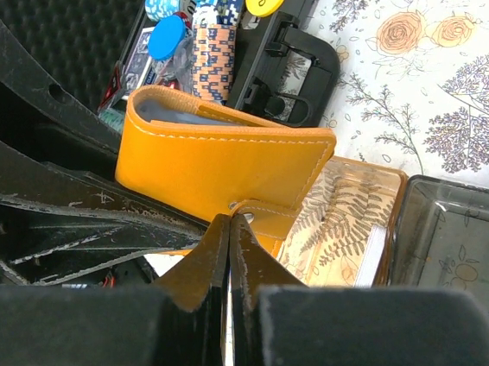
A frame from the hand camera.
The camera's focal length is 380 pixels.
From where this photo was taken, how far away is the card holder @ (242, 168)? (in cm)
Looks like 12.6 cm.
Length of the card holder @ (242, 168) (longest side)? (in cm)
Roughly 6.8 cm.
